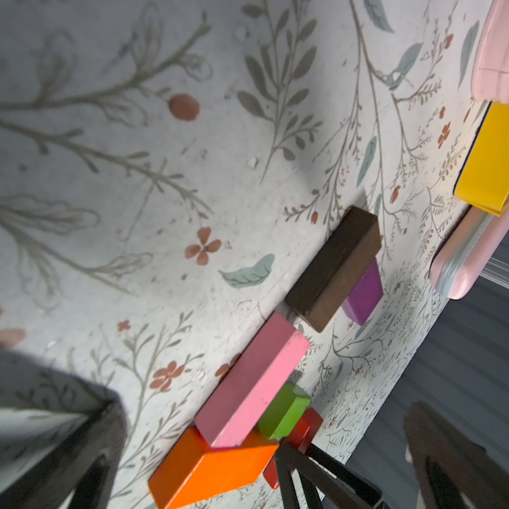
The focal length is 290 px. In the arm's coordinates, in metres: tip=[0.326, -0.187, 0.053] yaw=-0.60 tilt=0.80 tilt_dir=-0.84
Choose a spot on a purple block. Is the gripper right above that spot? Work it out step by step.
Purple block: at (365, 295)
Spot straight below the gripper: (205, 348)
Error right in the image ≈ 0.105 m
Error up in the image ≈ -0.033 m (measured parallel to the ground, though from here the point appears above the landing spot)
Image right, in the arm's axes = (cos(yaw), sin(yaw)) = (cos(-0.60), sin(-0.60)) = (0.825, -0.565)
Image up, in the arm's axes = (-sin(yaw), cos(yaw)) = (0.565, 0.825)
Move = error right × image right + error up × image up = 0.105 × (0.825, -0.565) + (-0.033) × (0.565, 0.825) = (0.068, -0.087) m
New position = tip + move = (0.326, -0.187) + (0.068, -0.087) = (0.394, -0.274) m
Length of the move = √(0.068² + (-0.087)²) = 0.110 m
Lined up (within 0.02 m)? 0.110 ≥ 0.02, so no
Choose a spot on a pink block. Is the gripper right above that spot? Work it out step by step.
Pink block: at (227, 418)
Spot straight below the gripper: (205, 348)
Error right in the image ≈ -0.003 m
Error up in the image ≈ -0.032 m
Image right, in the arm's axes = (cos(yaw), sin(yaw)) = (cos(-0.60), sin(-0.60)) = (0.825, -0.565)
Image up, in the arm's axes = (-sin(yaw), cos(yaw)) = (0.565, 0.825)
Move = error right × image right + error up × image up = -0.003 × (0.825, -0.565) + (-0.032) × (0.565, 0.825) = (-0.021, -0.025) m
New position = tip + move = (0.326, -0.187) + (-0.021, -0.025) = (0.305, -0.212) m
Length of the move = √((-0.021)² + (-0.025)²) = 0.033 m
Lined up (within 0.02 m)? 0.033 ≥ 0.02, so no
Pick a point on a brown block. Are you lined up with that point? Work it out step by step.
Brown block: at (340, 264)
Spot straight below the gripper: (205, 348)
Error right in the image ≈ 0.069 m
Error up in the image ≈ 0.011 m
Image right, in the arm's axes = (cos(yaw), sin(yaw)) = (cos(-0.60), sin(-0.60)) = (0.825, -0.565)
Image up, in the arm's axes = (-sin(yaw), cos(yaw)) = (0.565, 0.825)
Move = error right × image right + error up × image up = 0.069 × (0.825, -0.565) + 0.011 × (0.565, 0.825) = (0.063, -0.030) m
New position = tip + move = (0.326, -0.187) + (0.063, -0.030) = (0.389, -0.217) m
Length of the move = √(0.063² + (-0.030)²) = 0.070 m
Lined up (within 0.02 m)? 0.070 ≥ 0.02, so no
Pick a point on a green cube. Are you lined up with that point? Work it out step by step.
Green cube: at (281, 418)
Spot straight below the gripper: (205, 348)
Error right in the image ≈ 0.029 m
Error up in the image ≈ -0.077 m
Image right, in the arm's axes = (cos(yaw), sin(yaw)) = (cos(-0.60), sin(-0.60)) = (0.825, -0.565)
Image up, in the arm's axes = (-sin(yaw), cos(yaw)) = (0.565, 0.825)
Move = error right × image right + error up × image up = 0.029 × (0.825, -0.565) + (-0.077) × (0.565, 0.825) = (-0.020, -0.080) m
New position = tip + move = (0.326, -0.187) + (-0.020, -0.080) = (0.306, -0.267) m
Length of the move = √((-0.020)² + (-0.080)²) = 0.082 m
Lined up (within 0.02 m)? 0.082 ≥ 0.02, so no
